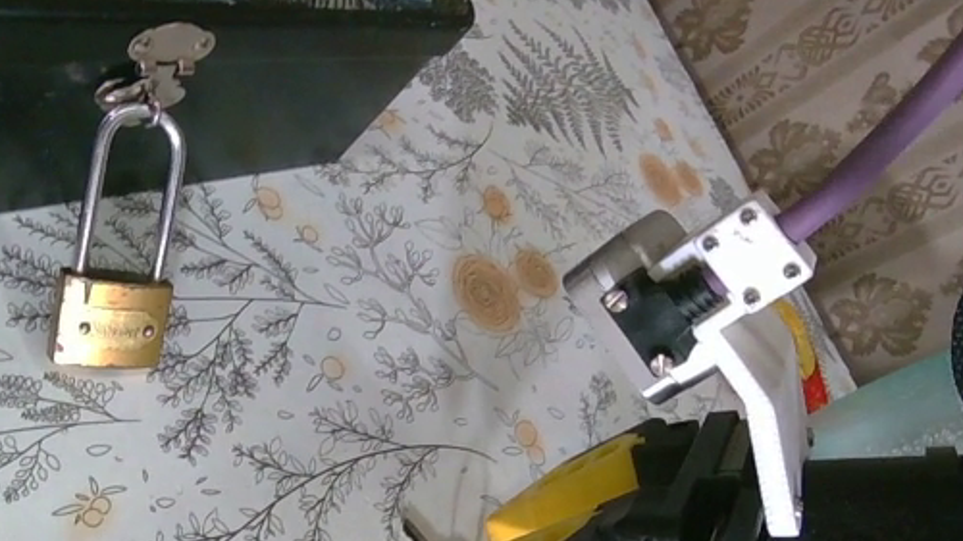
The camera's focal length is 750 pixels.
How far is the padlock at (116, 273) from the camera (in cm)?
20.0
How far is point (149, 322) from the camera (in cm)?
21.2
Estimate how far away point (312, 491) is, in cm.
24.4
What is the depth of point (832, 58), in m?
0.572
